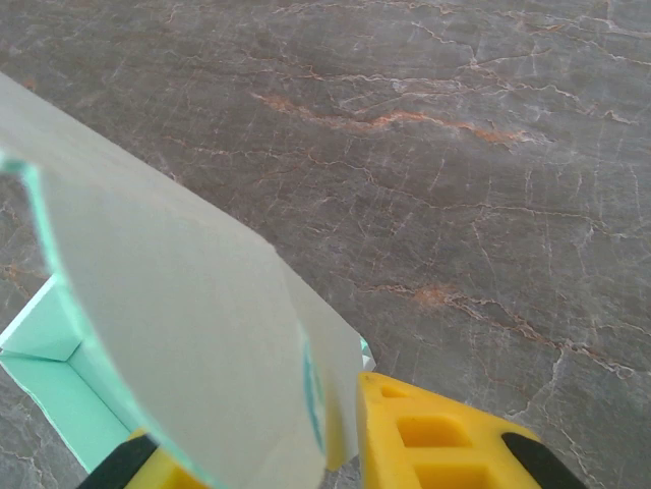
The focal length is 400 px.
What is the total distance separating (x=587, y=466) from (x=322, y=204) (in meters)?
0.171

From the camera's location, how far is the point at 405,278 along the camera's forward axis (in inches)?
8.01

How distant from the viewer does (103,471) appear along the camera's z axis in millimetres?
55

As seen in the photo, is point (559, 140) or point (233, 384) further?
point (559, 140)

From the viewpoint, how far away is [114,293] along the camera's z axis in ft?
0.157

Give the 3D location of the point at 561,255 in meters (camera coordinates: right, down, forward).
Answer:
(0.112, 0.007, 0.191)

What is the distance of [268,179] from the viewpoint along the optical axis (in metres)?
0.247

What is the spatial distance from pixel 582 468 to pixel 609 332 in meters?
0.058

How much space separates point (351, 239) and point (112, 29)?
30.5cm

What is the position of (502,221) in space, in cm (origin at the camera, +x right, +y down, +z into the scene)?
(8.9, -1.0, 20.4)

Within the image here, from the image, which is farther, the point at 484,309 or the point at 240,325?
the point at 484,309

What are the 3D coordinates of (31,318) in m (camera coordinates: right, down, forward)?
(-0.148, 0.038, 0.196)

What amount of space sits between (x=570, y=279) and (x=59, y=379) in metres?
0.260

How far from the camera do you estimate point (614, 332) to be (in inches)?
6.83

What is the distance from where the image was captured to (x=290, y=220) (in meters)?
0.232

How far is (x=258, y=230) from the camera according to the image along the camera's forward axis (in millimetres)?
234

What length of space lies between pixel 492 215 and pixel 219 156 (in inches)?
6.82

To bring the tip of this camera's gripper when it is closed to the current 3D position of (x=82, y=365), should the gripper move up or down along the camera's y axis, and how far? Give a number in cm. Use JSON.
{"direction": "down", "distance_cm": 3.4}

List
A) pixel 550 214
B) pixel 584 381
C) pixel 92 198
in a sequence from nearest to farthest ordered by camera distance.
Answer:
pixel 92 198
pixel 584 381
pixel 550 214

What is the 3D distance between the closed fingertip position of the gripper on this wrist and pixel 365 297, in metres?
0.112

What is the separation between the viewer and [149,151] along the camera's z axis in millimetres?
279

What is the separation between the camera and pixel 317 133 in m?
0.252

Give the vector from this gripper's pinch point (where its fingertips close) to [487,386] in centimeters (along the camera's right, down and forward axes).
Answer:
(7.0, 2.9, 8.3)

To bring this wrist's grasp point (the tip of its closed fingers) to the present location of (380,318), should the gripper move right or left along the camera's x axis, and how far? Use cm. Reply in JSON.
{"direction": "right", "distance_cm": 2.5}

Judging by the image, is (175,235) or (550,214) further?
(550,214)

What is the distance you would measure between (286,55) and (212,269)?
261 mm

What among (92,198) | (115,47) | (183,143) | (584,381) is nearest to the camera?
(92,198)
